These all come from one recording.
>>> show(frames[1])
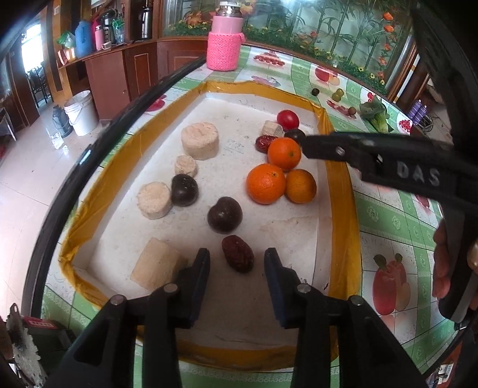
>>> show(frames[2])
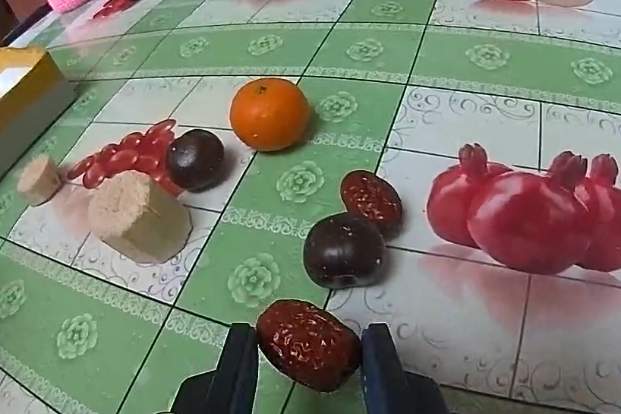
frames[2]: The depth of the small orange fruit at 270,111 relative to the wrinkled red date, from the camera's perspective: farther.
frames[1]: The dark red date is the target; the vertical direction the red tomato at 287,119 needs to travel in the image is down.
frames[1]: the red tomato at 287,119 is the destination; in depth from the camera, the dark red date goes farther
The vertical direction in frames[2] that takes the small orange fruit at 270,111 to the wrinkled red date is down.
